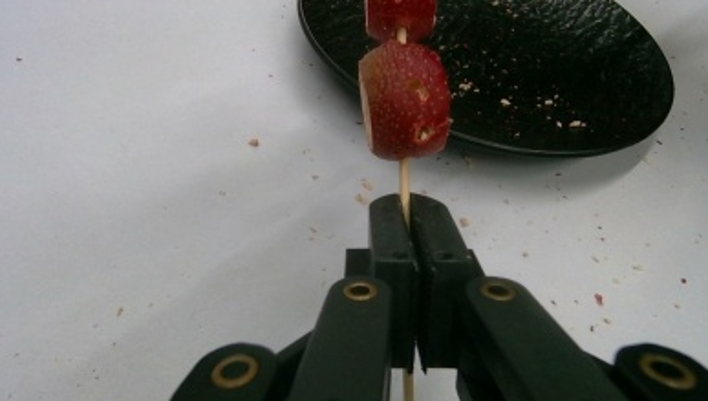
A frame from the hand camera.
How much deeper does the spot at (288,70) sit in the image than the spot at (591,220)?
A) 2.8 inches
B) 1.4 inches
Answer: B
Find out if the spot at (447,389) is farther than 2 inches from the camera
A) No
B) Yes
Answer: B
What's the camera's distance to the spot at (421,378)?
A) 0.6 inches
B) 2.4 inches
C) 1.2 inches
D) 4.6 inches
Answer: D
Which has the larger distance to the camera, the spot at (244,253) or the spot at (130,19)?
A) the spot at (244,253)
B) the spot at (130,19)
Answer: B
Estimate depth: the spot at (590,30).
A) 9.7 inches
B) 20.9 inches
Answer: A
